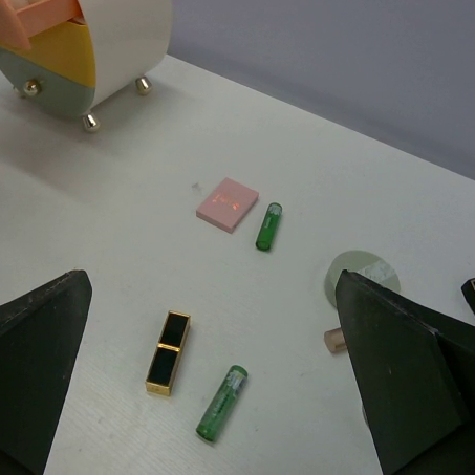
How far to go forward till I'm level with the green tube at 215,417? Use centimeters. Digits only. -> 2.3
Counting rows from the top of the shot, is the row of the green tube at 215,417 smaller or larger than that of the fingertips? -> larger
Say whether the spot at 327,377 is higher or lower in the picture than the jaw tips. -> lower
